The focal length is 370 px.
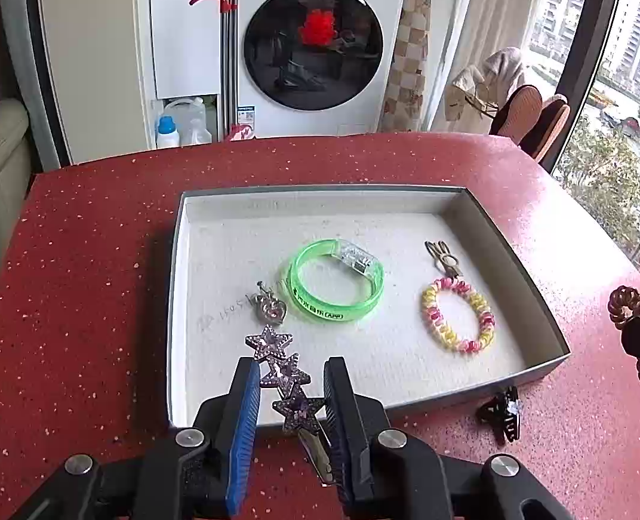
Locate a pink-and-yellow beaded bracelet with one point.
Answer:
(457, 315)

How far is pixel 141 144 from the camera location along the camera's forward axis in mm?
939

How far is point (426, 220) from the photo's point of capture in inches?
14.75

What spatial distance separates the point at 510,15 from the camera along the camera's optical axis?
0.925m

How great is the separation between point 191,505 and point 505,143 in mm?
671

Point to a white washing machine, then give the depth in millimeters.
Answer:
(319, 45), 1115 millimeters

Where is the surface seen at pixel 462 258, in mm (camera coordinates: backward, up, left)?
(-340, 2, -139)

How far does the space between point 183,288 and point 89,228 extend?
0.140 m

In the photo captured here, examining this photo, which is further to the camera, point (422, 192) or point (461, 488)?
point (422, 192)

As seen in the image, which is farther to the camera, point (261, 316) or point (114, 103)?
point (114, 103)

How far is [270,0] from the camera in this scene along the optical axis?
958mm

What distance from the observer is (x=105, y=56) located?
71.4cm

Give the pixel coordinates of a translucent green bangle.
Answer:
[337, 281]

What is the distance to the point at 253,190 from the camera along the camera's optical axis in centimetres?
32.0

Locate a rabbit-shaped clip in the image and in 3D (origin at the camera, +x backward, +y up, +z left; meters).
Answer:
(442, 255), at (-0.332, 0.004, -0.115)

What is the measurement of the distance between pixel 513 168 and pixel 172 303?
0.521m

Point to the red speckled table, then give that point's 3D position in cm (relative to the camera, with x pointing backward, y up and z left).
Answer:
[80,284], at (-26.4, -1.9, 20.2)

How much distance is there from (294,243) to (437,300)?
5.21 inches

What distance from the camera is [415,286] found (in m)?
0.306

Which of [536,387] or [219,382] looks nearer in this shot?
[219,382]

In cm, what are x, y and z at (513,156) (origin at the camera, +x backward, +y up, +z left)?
(-53.8, 17.3, -32.4)

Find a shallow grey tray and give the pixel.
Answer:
(516, 260)

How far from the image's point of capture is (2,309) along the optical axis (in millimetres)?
230
